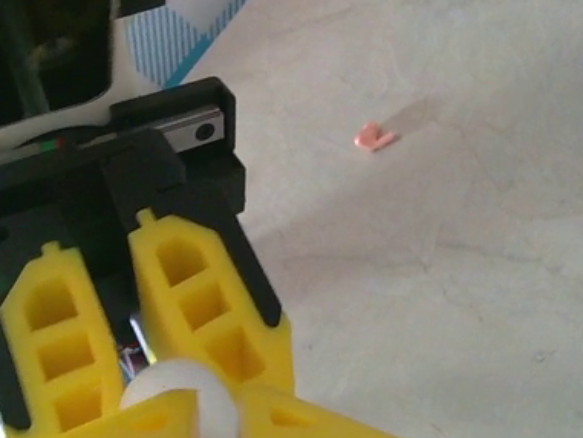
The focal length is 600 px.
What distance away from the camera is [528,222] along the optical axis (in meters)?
0.376

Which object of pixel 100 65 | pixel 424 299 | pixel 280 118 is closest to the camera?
pixel 100 65

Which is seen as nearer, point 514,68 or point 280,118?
point 514,68

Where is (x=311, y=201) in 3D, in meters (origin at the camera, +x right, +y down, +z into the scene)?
(0.015, -0.015, 0.494)

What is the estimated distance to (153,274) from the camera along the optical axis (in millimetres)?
128

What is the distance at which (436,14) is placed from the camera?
49.1 centimetres

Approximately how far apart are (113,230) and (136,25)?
0.623m

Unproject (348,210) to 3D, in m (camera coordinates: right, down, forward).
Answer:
(0.041, -0.007, 0.467)

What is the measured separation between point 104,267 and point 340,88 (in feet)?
1.342

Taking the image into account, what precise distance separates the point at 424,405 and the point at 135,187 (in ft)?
0.925

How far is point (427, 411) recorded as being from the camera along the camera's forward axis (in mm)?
367

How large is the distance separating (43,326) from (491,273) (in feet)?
1.006

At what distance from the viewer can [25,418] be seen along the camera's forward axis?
4.33 inches

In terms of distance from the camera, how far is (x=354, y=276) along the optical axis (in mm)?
438

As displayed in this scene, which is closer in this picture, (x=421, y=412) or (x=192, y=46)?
(x=421, y=412)

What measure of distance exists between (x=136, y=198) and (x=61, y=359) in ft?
0.129

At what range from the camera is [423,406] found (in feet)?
1.211

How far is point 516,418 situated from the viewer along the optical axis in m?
0.336

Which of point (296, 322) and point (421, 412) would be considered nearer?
point (421, 412)

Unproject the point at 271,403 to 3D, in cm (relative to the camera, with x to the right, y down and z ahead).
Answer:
(-0.3, 2.5, 8.4)

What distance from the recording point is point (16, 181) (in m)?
0.131

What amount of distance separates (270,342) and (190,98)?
0.235ft

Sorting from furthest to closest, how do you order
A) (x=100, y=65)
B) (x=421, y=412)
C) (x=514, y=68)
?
(x=514, y=68) > (x=421, y=412) > (x=100, y=65)
